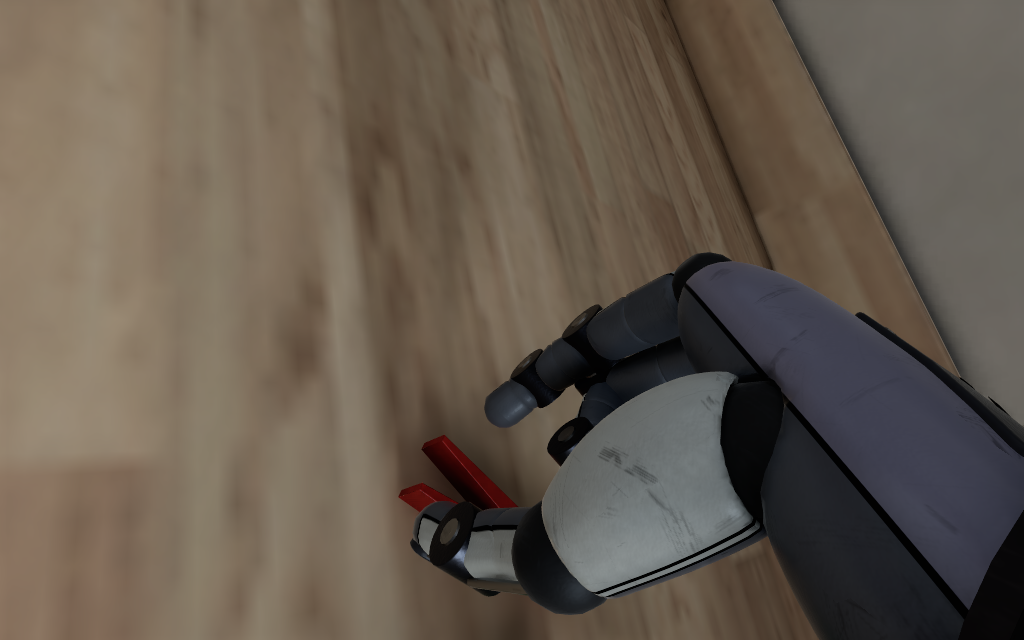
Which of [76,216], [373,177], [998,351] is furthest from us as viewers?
[998,351]

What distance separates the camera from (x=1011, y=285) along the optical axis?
451 millimetres

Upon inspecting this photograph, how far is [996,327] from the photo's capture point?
45.4 centimetres

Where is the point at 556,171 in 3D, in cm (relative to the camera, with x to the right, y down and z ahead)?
(2.4, -7.9, 30.9)

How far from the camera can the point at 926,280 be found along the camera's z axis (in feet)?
1.604

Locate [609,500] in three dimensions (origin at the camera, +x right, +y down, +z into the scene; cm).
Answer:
(1.4, 2.6, 8.2)

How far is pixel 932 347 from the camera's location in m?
0.465

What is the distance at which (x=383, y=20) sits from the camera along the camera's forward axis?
0.247 m

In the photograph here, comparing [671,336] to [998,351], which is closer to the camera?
[671,336]

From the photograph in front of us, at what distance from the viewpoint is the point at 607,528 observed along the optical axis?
0.271 feet

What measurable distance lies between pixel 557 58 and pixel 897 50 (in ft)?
1.201

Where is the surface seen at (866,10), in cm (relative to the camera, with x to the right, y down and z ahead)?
(33.8, -29.5, 55.1)

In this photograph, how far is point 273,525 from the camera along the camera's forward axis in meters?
0.133

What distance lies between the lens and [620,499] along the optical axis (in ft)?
0.265

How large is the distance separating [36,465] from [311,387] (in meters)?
0.059

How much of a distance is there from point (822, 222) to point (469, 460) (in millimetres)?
490

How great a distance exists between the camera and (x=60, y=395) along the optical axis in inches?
4.48

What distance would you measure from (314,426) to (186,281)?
0.047 m

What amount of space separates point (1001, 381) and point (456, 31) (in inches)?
18.75

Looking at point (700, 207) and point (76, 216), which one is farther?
point (700, 207)

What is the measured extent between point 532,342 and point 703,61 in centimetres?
54.6

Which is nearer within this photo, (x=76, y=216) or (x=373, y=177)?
(x=76, y=216)

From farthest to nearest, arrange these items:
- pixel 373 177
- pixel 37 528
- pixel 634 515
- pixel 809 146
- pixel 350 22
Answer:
pixel 809 146
pixel 350 22
pixel 373 177
pixel 37 528
pixel 634 515
